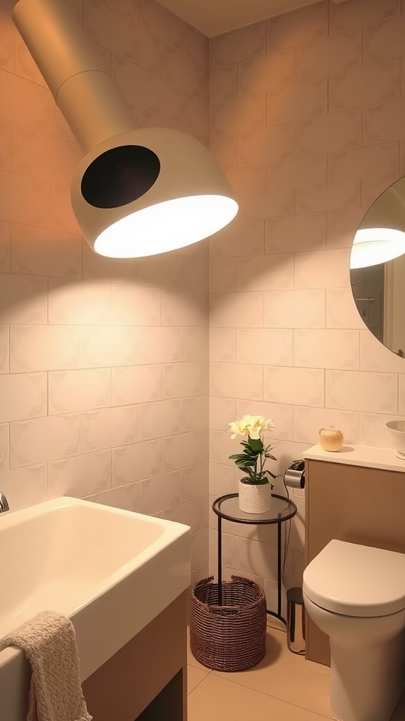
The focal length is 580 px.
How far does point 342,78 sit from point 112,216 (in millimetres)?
1734

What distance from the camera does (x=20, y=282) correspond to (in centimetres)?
201

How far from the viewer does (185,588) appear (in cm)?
183

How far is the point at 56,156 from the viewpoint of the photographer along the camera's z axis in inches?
84.1

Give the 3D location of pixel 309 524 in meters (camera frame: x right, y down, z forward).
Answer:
(0.45, 0.70, 2.48)

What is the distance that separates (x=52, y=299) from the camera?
7.00 ft

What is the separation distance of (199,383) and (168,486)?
0.53 meters

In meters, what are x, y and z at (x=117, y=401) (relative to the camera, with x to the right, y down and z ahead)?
(-0.36, 0.17, 2.44)

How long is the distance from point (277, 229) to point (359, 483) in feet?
3.95

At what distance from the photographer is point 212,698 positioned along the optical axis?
228 cm

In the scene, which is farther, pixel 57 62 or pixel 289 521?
pixel 289 521

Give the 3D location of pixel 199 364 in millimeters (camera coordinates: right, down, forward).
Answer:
(-14, 21, 2911)

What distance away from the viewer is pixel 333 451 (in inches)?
96.8

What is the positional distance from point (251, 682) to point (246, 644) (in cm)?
14

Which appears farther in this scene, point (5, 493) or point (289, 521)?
point (289, 521)

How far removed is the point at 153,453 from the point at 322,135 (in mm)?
1616

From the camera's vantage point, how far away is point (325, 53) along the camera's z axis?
2.55 meters

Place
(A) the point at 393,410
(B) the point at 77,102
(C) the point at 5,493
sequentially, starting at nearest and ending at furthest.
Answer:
(B) the point at 77,102 < (C) the point at 5,493 < (A) the point at 393,410

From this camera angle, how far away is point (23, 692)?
1191 millimetres

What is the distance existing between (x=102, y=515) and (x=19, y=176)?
1.21 metres

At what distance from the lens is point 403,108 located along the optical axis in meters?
2.38

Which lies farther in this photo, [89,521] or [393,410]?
[393,410]

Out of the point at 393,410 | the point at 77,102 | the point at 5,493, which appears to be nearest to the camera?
the point at 77,102
